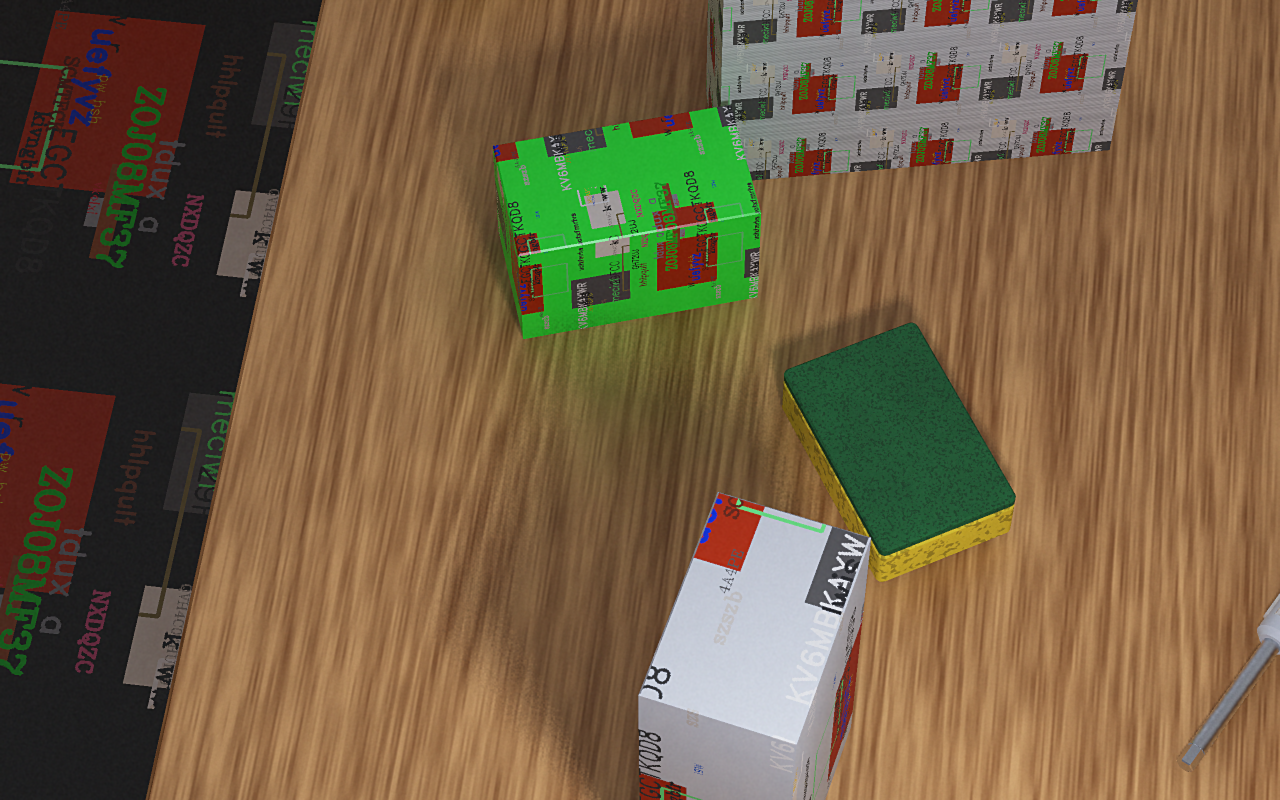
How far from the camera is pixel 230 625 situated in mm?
1582

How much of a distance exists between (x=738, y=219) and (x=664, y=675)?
312 millimetres

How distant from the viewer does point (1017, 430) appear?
1.64 m

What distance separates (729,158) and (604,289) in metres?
0.09

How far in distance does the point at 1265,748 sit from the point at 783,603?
0.28 meters

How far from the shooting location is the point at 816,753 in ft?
4.72

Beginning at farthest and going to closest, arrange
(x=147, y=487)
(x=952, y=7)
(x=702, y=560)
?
(x=147, y=487)
(x=952, y=7)
(x=702, y=560)

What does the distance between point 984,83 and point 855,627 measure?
0.34m

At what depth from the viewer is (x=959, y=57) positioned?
164.1 centimetres

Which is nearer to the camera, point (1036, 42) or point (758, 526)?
point (758, 526)

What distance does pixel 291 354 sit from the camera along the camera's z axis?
165.9 centimetres

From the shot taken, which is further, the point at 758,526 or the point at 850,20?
the point at 850,20

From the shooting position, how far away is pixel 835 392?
160.9 centimetres

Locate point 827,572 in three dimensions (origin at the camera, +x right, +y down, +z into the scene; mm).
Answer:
(76, 70, 1395)

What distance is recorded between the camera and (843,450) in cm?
159.2

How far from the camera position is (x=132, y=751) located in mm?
2455

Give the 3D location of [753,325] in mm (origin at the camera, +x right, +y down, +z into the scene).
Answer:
(55, -36, 1666)

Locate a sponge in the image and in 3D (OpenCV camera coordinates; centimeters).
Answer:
(898, 451), at (11.9, 2.4, 159.2)
